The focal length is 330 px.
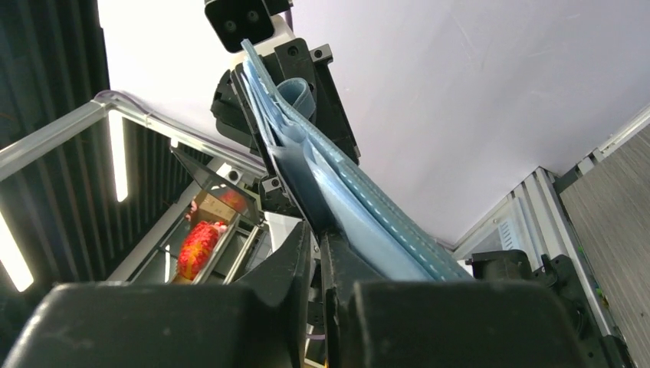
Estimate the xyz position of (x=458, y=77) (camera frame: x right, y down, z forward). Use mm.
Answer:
(240, -192, 575)

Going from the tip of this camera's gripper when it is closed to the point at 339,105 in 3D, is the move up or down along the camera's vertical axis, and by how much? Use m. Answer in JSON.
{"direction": "up", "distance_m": 0.079}

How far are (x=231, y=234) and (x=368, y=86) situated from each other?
3962 mm

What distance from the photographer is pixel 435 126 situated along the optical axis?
642mm

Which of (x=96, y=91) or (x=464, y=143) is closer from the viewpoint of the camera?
(x=464, y=143)

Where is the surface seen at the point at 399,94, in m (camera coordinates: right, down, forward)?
(0.147, -0.175, 0.619)

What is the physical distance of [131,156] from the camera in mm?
3209

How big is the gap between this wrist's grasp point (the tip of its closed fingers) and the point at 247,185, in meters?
0.705

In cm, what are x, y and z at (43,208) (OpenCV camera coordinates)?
(-201.1, 15.0, 237.3)

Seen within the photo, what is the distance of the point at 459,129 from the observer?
2.084 ft

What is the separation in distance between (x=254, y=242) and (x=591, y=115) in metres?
4.098

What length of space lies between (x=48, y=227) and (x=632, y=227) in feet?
10.662

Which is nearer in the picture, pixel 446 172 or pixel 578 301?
pixel 578 301

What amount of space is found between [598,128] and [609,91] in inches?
2.63

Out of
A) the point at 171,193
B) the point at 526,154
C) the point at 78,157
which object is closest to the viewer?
the point at 526,154

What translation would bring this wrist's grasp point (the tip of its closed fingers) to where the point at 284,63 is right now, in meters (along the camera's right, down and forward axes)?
(-0.021, -0.102, 0.073)

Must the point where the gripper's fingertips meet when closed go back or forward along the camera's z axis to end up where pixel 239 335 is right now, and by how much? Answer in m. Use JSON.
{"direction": "back", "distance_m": 0.116}

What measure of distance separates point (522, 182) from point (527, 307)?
0.749 m

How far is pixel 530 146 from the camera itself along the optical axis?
62.1cm

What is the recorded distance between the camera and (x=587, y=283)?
0.442m

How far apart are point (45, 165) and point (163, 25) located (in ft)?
7.324

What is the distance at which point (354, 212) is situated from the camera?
0.116m

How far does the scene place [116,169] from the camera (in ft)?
9.598

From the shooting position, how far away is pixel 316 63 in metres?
0.242

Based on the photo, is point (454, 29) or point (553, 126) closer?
point (454, 29)

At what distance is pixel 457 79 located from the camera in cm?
57.7

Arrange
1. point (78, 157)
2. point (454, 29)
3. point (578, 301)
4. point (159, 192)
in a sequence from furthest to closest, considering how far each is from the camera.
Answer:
point (159, 192)
point (78, 157)
point (454, 29)
point (578, 301)
